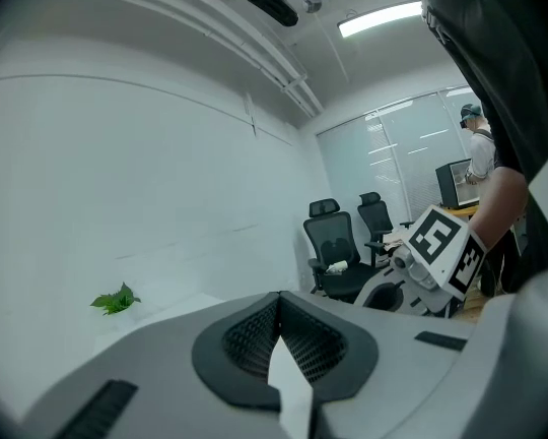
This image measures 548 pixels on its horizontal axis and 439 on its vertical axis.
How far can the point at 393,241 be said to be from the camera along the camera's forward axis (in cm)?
161.3

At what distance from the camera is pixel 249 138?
146.0 centimetres

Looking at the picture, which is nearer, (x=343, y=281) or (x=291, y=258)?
(x=343, y=281)

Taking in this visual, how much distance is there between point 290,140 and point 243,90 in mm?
1035

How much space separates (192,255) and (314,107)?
2933mm

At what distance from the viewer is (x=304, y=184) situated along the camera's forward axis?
2.378 metres

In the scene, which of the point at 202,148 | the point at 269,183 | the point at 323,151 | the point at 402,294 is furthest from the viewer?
the point at 323,151

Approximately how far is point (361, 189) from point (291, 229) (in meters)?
1.427

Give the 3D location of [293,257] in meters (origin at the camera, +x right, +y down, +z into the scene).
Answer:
(0.225, 0.434, 1.703)

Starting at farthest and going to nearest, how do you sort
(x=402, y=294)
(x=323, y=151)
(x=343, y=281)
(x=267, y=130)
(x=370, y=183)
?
(x=323, y=151), (x=370, y=183), (x=267, y=130), (x=343, y=281), (x=402, y=294)

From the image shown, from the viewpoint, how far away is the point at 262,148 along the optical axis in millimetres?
1611

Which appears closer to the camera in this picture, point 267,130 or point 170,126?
point 170,126

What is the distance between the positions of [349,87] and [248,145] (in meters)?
2.259

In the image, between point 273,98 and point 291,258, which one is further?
point 273,98

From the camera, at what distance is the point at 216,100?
1.172 meters

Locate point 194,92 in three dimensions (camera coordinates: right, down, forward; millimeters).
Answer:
(-664, -1048, 975)

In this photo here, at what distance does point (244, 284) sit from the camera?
108.0 centimetres

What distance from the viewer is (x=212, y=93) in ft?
3.735

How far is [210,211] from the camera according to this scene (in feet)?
3.218

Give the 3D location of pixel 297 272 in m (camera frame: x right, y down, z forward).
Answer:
(0.277, 0.624, 1.721)

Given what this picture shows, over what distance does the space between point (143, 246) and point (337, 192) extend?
2.608 meters

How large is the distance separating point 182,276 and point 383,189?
2678 millimetres

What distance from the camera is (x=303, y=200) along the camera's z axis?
2214 mm
